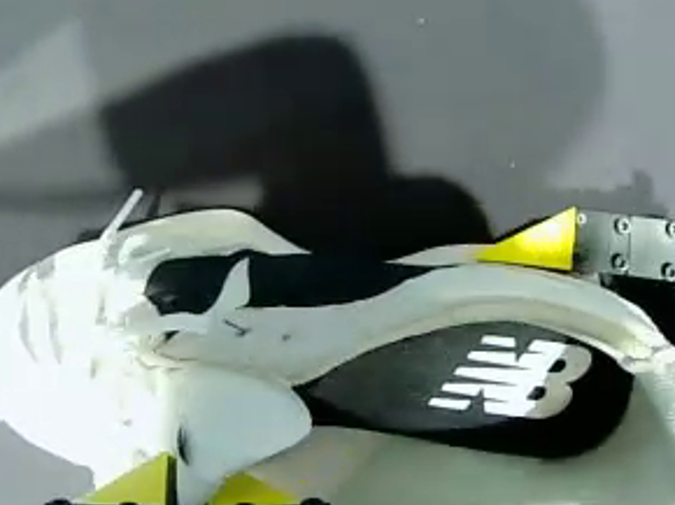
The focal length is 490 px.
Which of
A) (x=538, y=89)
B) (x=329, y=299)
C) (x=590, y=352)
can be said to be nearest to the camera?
(x=329, y=299)

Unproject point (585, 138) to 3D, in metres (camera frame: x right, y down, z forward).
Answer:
(0.113, -0.050, 0.197)

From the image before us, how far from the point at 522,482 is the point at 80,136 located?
24.1cm

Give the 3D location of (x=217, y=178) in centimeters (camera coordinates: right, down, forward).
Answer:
(-5.2, -3.3, 21.0)

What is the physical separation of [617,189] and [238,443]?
191 millimetres

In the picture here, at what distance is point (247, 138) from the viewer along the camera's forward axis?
0.21 meters

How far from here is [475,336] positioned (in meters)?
0.17

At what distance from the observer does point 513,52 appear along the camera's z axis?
195mm

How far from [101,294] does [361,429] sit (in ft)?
0.35

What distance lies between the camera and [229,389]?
4.60 inches

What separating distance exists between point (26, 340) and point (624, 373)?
0.766 ft

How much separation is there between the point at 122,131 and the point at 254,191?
2.80 inches

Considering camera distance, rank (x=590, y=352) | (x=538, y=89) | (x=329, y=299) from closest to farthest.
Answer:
(x=329, y=299) < (x=590, y=352) < (x=538, y=89)

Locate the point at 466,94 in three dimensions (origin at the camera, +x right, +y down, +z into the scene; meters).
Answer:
(0.058, -0.066, 0.199)

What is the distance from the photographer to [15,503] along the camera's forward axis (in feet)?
0.79

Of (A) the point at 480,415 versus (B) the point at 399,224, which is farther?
(B) the point at 399,224

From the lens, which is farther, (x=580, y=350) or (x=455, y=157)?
(x=455, y=157)

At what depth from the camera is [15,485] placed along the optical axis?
0.785ft

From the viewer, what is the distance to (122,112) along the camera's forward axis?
0.690ft

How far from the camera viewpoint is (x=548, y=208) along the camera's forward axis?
20.1cm

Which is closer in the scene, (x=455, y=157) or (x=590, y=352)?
(x=590, y=352)

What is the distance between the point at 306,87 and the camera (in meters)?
0.20

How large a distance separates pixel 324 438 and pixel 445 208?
10.4 cm
